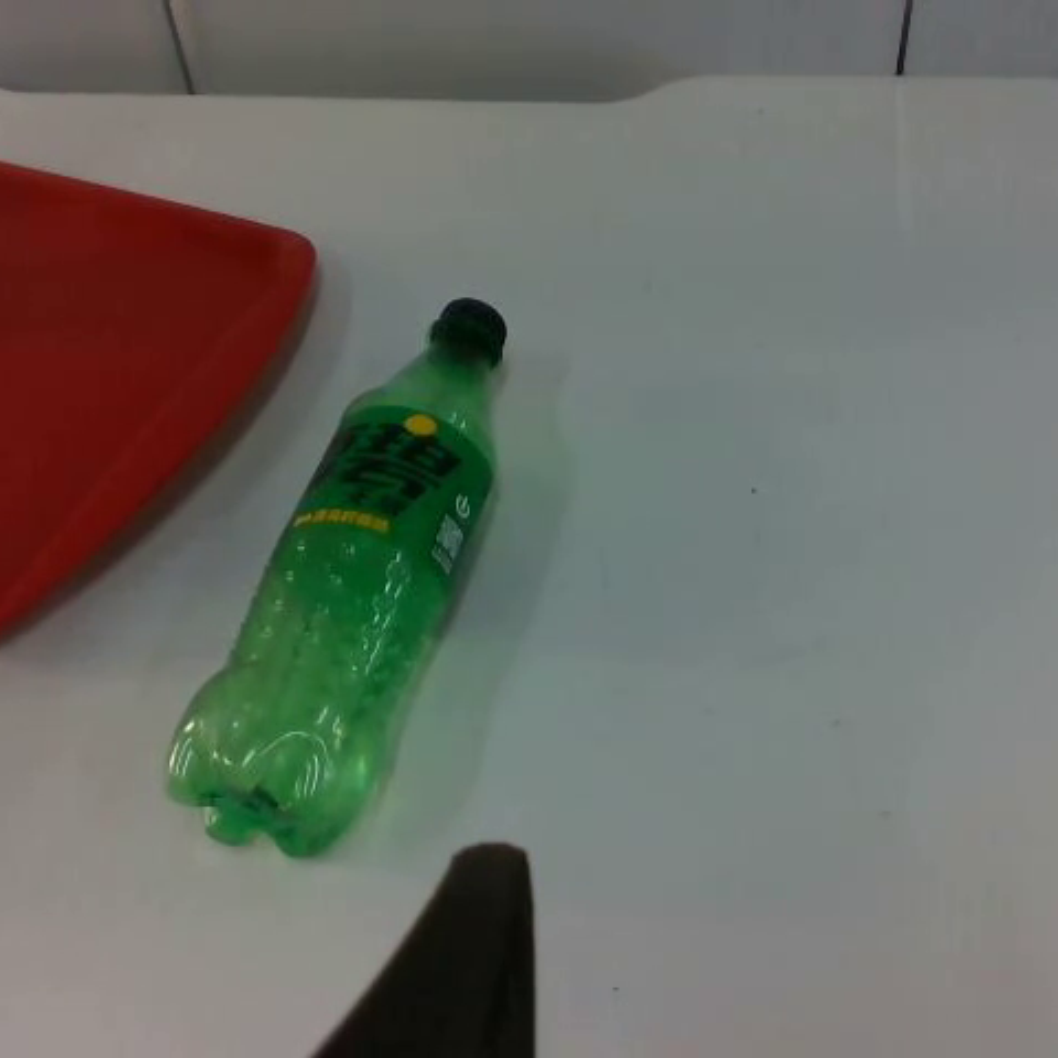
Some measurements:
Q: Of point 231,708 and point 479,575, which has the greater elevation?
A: Point 231,708.
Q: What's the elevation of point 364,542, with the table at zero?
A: 57 mm.
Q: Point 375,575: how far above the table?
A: 54 mm.
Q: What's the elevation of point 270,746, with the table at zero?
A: 48 mm.
